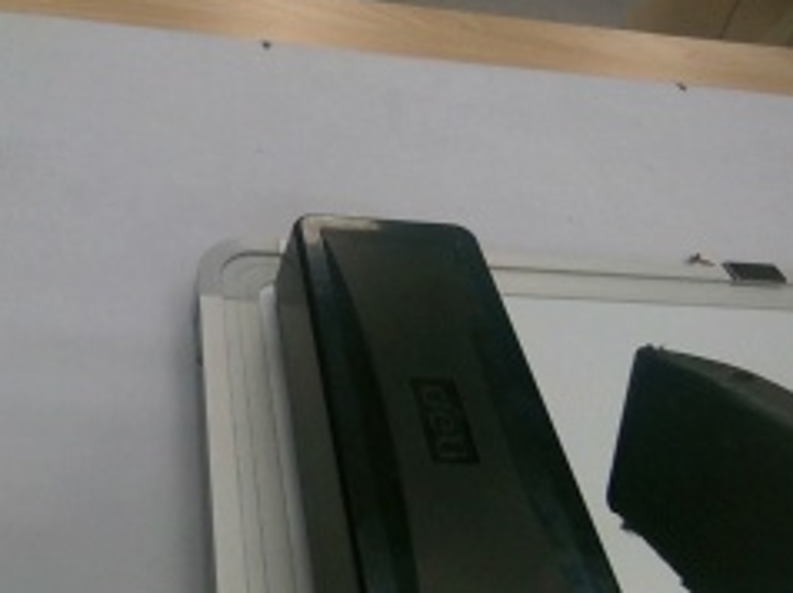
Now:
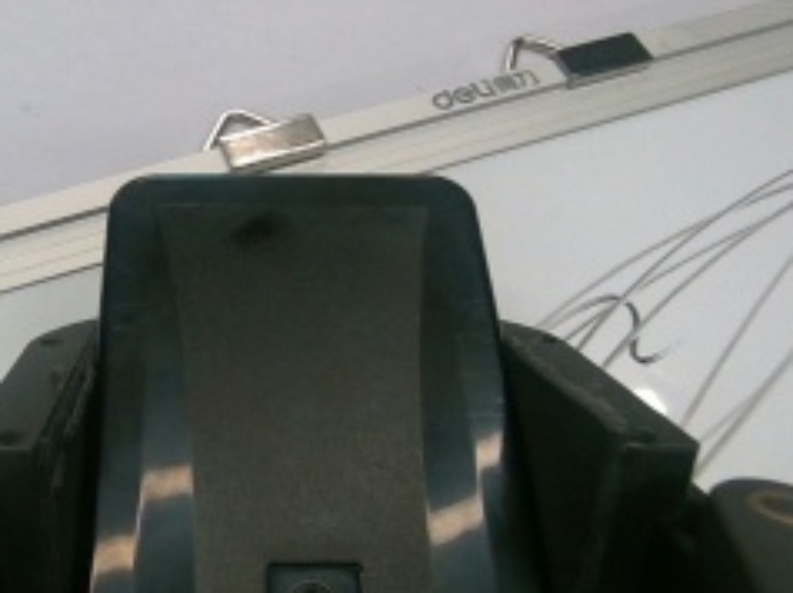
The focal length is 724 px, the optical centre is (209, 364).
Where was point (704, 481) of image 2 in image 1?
out of view
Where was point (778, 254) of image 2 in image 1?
out of view
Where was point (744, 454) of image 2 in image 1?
out of view
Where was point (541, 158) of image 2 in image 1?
out of view
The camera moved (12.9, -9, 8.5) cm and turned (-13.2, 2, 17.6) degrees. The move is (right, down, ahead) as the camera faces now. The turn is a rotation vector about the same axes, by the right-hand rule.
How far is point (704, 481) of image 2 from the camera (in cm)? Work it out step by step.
Match in image 1: out of view, so can't triangulate
Depth by eye ~ 10.5 cm
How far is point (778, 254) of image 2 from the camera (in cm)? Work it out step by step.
Match in image 1: out of view, so can't triangulate
Depth by eye ~ 12.4 cm
